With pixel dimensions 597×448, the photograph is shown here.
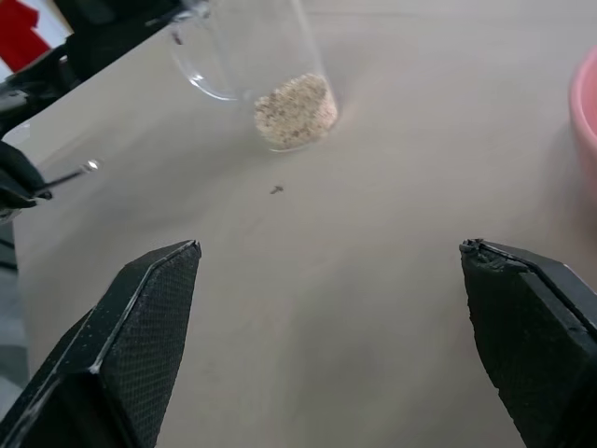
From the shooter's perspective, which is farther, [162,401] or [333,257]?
[333,257]

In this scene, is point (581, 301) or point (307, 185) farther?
point (307, 185)

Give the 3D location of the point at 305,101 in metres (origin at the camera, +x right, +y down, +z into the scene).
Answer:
(0.008, -0.082, 0.242)

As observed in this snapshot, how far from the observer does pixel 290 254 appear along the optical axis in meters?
0.19

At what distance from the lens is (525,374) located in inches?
2.72

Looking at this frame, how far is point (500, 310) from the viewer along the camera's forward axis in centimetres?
7.7

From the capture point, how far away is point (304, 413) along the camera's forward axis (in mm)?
129

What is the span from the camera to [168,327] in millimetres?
77

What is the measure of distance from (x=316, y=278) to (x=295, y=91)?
13.4 cm

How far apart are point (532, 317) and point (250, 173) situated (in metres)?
0.20

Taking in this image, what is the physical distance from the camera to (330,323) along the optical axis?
0.15m

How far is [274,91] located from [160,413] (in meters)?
0.21

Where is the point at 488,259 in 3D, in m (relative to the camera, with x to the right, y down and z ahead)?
(0.045, 0.008, 0.086)

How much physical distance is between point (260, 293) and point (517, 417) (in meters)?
0.12

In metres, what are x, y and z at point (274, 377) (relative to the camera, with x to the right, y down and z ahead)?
(-0.008, 0.061, 0.146)

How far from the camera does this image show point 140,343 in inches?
2.53

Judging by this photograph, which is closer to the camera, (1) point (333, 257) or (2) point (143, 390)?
(2) point (143, 390)

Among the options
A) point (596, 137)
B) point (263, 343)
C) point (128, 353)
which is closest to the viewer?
point (128, 353)

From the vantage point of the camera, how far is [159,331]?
72 millimetres

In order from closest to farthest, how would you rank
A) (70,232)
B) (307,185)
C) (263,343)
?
(263,343)
(307,185)
(70,232)

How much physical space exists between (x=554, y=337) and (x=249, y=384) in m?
0.12

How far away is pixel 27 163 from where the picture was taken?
0.760ft
